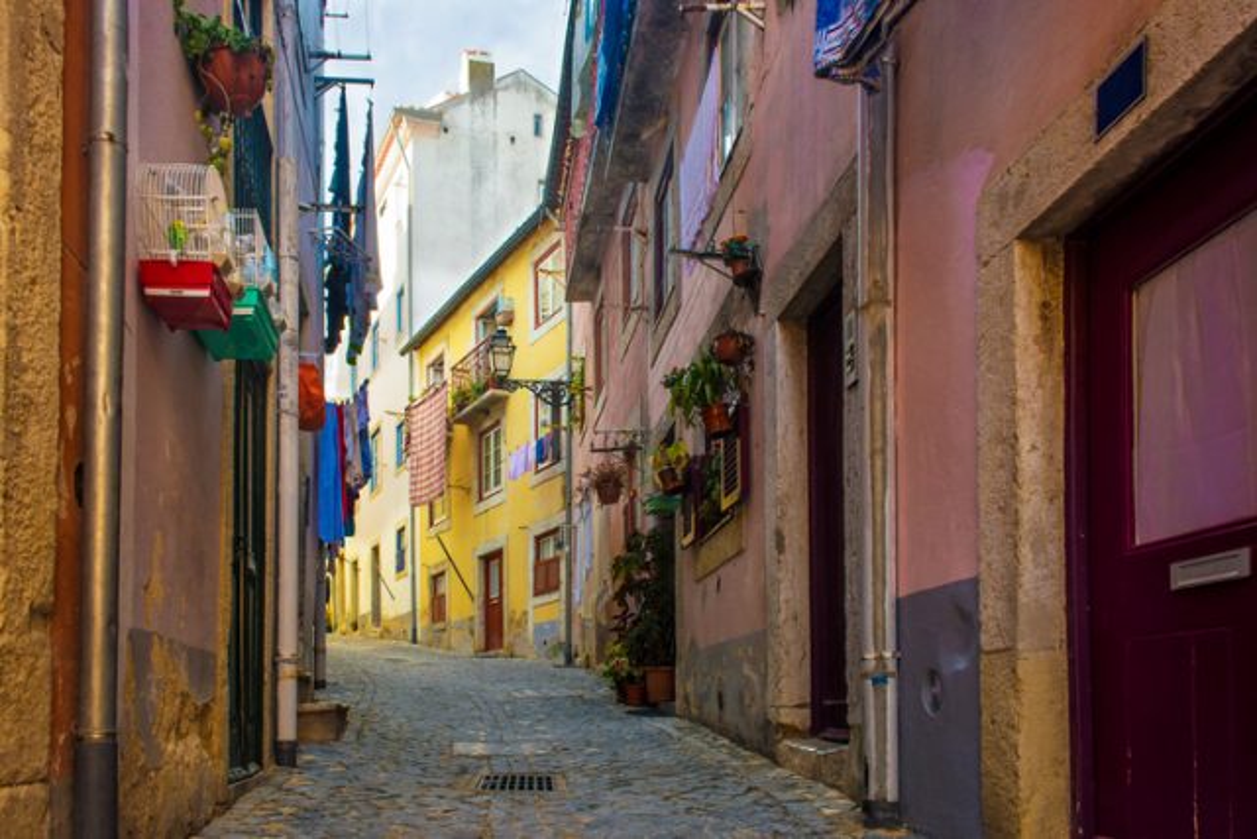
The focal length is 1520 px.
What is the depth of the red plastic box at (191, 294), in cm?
493.8
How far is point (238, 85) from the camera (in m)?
5.863
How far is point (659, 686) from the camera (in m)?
12.086
